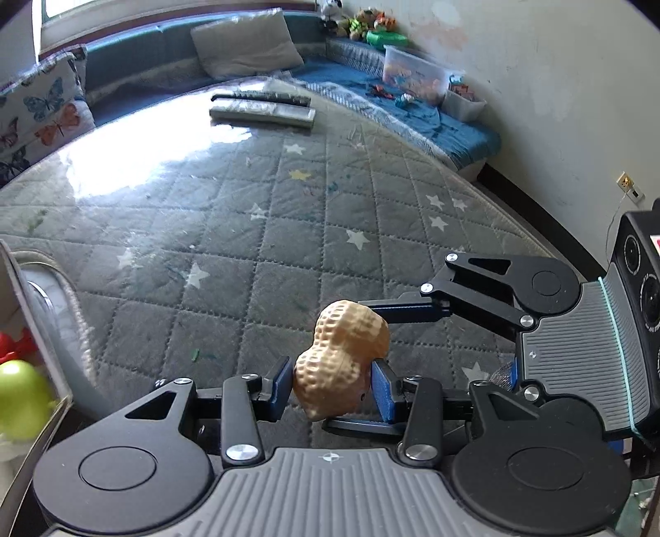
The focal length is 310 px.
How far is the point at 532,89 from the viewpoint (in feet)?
3.813

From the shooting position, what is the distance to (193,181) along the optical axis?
0.963 ft

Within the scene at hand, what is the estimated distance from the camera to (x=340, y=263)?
26.0cm

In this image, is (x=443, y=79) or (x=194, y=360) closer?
(x=194, y=360)

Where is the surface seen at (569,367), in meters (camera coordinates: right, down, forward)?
(0.112, 0.037, 0.110)

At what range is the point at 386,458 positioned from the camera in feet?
0.187

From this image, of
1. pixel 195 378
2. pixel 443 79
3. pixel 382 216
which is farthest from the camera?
pixel 443 79

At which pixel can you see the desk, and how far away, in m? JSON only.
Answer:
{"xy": [136, 165], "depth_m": 0.298}

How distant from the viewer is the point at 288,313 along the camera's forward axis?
0.225 m

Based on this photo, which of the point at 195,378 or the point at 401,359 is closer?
the point at 195,378

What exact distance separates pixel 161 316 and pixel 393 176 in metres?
0.300

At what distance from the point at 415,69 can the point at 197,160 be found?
5.229ft

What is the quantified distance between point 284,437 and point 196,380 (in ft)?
0.226

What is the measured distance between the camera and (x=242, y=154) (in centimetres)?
33.4

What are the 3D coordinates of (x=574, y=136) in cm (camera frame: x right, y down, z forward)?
(132.5, -84.4, 112.2)

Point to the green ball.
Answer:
(20, 396)

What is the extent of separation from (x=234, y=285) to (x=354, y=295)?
0.095m

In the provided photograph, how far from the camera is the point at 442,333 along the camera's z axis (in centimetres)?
23.8

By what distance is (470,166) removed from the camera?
4.378 feet
